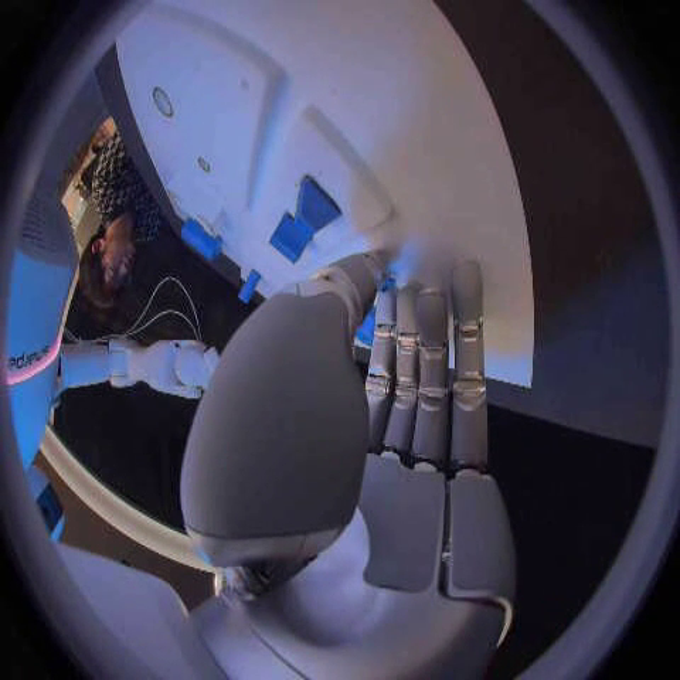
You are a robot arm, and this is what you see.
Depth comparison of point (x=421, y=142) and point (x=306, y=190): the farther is point (x=306, y=190).
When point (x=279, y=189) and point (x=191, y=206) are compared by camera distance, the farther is point (x=191, y=206).
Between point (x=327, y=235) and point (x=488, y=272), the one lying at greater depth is point (x=327, y=235).
